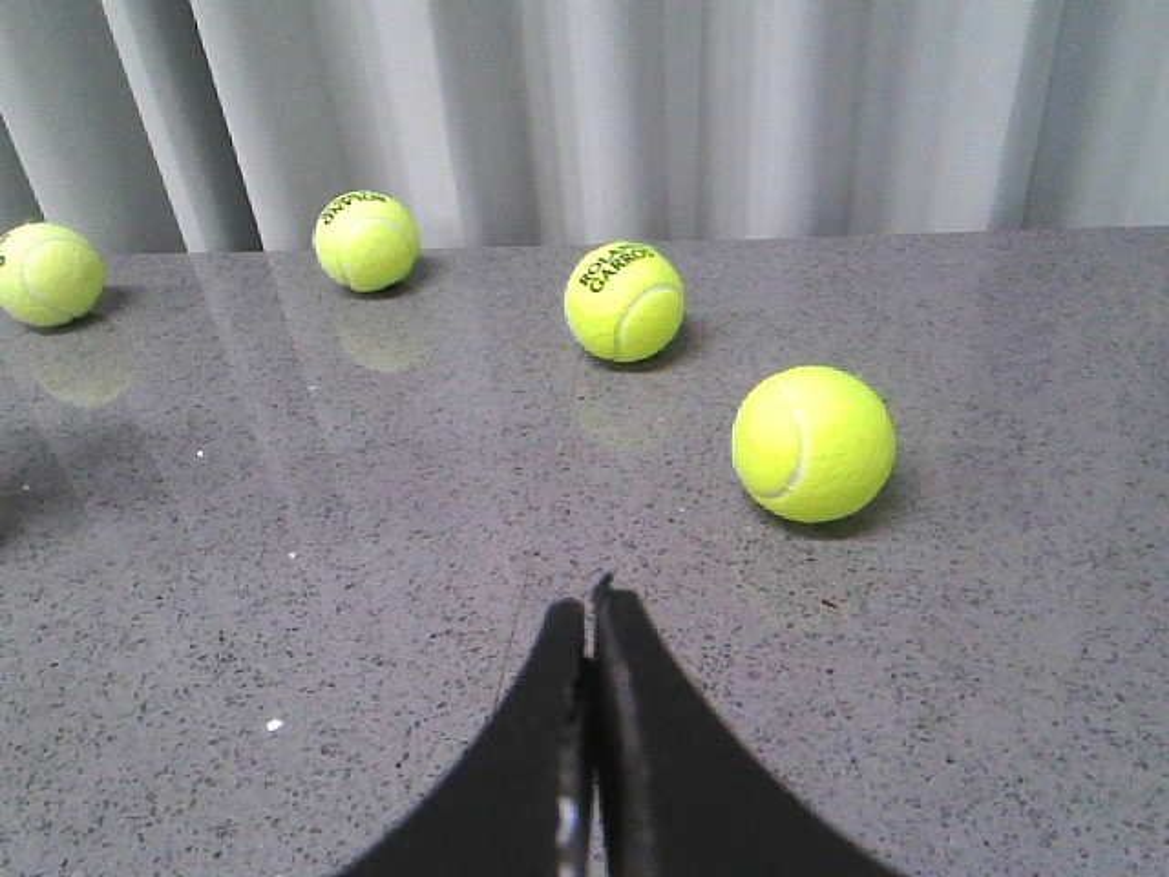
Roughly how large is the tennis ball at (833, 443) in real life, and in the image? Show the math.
Real span: about 6.5 cm
Opposite edges: (733, 443), (895, 443)
Span in pixels = 895 - 733 = 162 px
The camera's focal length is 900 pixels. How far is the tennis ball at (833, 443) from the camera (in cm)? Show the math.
Distance from the camera = focal length * real span / span in pixels = 900 * 6.5 / 162 = 36.1 cm
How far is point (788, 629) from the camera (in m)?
0.34
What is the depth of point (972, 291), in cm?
55.4
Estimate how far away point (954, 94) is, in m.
0.59
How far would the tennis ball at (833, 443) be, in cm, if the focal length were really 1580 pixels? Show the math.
Distance from the camera = focal length * real span / span in pixels = 1580 * 6.5 / 162 = 63.4 cm
